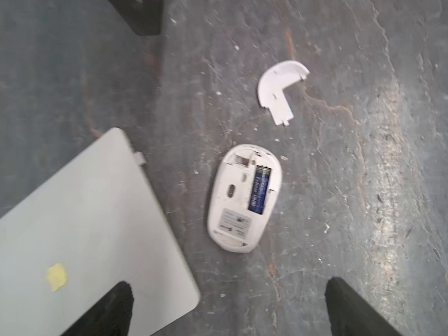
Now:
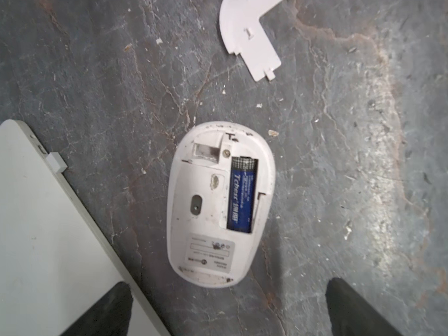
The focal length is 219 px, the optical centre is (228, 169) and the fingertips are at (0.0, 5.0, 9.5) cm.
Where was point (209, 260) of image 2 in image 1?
[233, 229]
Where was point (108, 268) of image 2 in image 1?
[162, 232]
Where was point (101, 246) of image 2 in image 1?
[161, 216]
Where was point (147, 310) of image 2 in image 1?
[185, 266]
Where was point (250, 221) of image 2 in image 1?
[263, 207]
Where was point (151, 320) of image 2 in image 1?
[188, 273]
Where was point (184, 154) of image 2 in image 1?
[228, 159]
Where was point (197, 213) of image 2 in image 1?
[231, 196]
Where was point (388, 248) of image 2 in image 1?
[352, 242]
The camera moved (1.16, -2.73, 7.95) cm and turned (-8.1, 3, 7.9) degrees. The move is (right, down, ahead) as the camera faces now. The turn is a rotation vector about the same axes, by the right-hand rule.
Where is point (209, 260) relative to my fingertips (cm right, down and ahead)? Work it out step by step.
In image 1: (233, 229)
Lens distortion: small
With the camera's turn undone = (233, 229) rotated by (8.1, -3, -7.9) degrees = (227, 196)
Disparity in y = 196 - 260 = -64 px
Pixels from centre = 196 - 169 = 27 px
Depth = (focal length * move down - pixels from centre * move ahead) / disparity = (219 * (-2.73) - 27 * 7.95) / (-64) = (-597.87 - 214.65) / (-64) = -812.52 / (-64) = 12.7 cm
Right of the camera ≈ -1.1 cm
Down from the camera ≈ 4.9 cm
From the fingertips = (right, down, depth) - fingertips = (-1.1, 4.9, 12.7) - (0.0, 5.0, 9.5) = (-1.1, -0.1, 3.2) cm
Would closing now pinch that exact spot? no
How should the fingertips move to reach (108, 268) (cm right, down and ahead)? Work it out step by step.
In image 1: (162, 232)
Lens distortion: small
With the camera's turn undone = (162, 232) rotated by (8.1, -3, -7.9) degrees = (159, 209)
Disparity in y = 209 - 268 = -59 px
Pixels from centre = 209 - 169 = 40 px
Depth = (focal length * move down - pixels from centre * move ahead) / disparity = (219 * (-2.73) - 40 * 7.95) / (-59) = (-597.87 - 318) / (-59) = -915.87 / (-59) = 15.5 cm
Right of the camera ≈ -8.5 cm
Down from the camera ≈ 6.6 cm
From the fingertips = (right, down, depth) - fingertips = (-8.5, 6.6, 15.5) - (0.0, 5.0, 9.5) = (-8.5, 1.6, 6.0) cm
Would closing now pinch that exact spot? no
